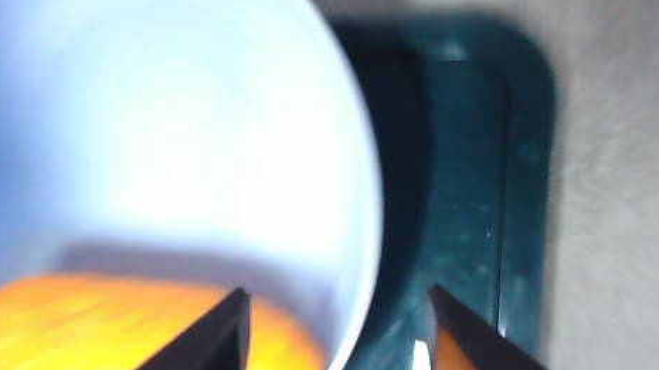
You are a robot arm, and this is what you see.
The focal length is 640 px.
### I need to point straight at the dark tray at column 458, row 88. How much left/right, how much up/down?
Right: 3.7 cm, up: 2.0 cm.

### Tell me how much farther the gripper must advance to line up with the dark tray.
8.4 cm.

